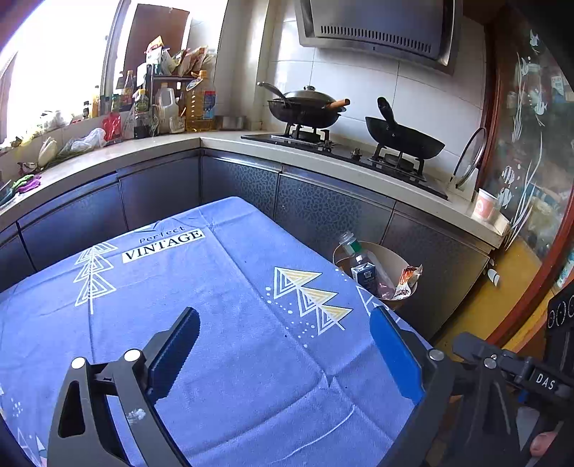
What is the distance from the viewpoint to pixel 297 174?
662 millimetres

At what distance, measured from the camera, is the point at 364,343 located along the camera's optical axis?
27.0 cm

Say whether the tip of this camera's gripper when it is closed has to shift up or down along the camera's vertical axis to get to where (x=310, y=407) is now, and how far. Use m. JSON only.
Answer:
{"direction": "down", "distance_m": 0.142}

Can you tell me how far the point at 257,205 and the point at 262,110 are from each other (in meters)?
0.717

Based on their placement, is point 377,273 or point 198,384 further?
point 377,273

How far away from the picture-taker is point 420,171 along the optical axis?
2.235 ft

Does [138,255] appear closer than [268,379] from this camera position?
No

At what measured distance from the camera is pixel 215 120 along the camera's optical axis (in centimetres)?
97.9

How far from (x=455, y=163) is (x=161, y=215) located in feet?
4.272

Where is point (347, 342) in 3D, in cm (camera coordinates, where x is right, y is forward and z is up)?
(8.6, 27.0, -12.8)

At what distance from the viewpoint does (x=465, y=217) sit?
44.2 centimetres

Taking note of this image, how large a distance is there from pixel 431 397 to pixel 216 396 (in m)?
0.219

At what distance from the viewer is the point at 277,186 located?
28.10 inches

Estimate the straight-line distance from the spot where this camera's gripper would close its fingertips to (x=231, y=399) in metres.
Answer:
0.153

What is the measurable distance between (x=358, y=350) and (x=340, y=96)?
1104 millimetres

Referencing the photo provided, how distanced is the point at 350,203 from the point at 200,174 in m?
0.625

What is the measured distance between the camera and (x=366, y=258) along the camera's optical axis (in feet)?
1.563

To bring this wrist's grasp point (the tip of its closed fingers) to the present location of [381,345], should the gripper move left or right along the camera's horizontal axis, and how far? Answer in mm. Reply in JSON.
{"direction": "right", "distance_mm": 49}

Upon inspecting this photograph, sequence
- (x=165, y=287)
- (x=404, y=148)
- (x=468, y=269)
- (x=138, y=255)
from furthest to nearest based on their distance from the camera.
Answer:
(x=404, y=148), (x=468, y=269), (x=138, y=255), (x=165, y=287)

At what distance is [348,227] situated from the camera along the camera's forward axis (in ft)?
2.153

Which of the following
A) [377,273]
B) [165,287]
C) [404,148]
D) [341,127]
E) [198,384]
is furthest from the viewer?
[341,127]

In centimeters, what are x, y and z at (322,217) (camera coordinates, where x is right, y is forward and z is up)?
(12.1, 68.5, 9.4)

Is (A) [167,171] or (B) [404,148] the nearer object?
(B) [404,148]

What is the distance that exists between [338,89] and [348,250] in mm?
889

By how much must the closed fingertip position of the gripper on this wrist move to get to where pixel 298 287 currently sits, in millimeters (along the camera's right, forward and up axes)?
(22, 207, -28)

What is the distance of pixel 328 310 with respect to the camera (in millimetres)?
309

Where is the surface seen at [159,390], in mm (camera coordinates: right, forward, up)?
(-50, 63, -57)
